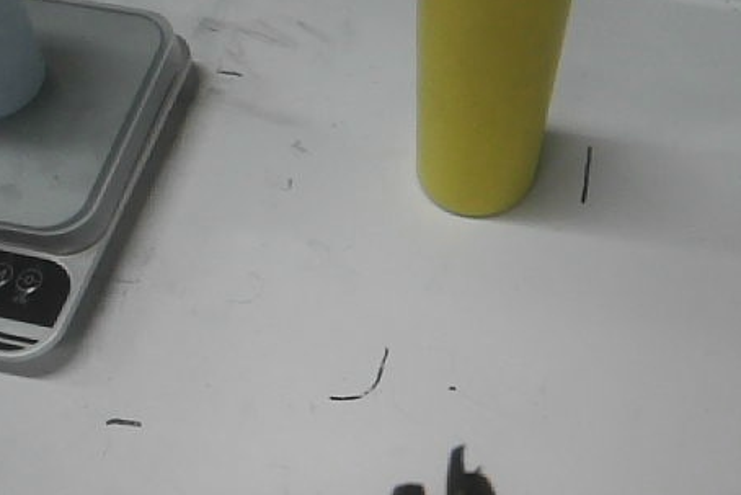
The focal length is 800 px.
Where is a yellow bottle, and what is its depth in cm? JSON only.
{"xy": [493, 7], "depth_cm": 29.8}
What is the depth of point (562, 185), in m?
0.427
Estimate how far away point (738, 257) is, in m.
0.408
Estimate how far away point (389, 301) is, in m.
0.393
